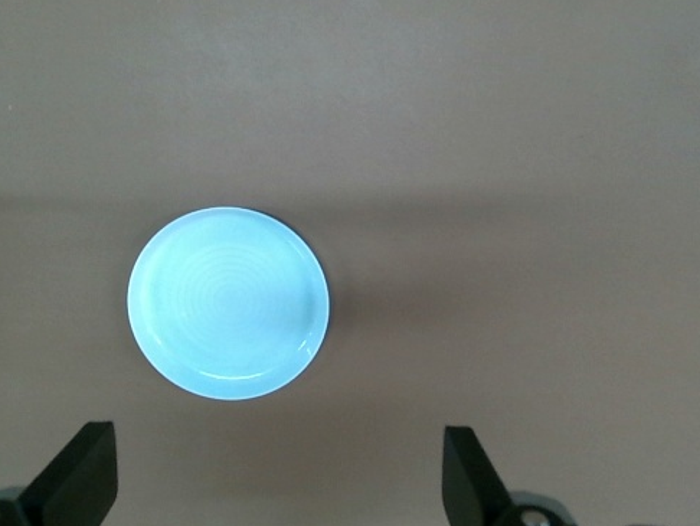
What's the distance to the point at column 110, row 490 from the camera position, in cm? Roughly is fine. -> 15 cm
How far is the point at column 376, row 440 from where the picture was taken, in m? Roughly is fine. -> 0.57 m
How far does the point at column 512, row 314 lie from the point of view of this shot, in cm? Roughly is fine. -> 54 cm
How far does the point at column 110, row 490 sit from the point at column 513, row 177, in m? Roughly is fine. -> 0.44 m
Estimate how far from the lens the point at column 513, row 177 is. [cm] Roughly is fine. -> 51 cm
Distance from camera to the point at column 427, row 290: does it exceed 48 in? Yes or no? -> no
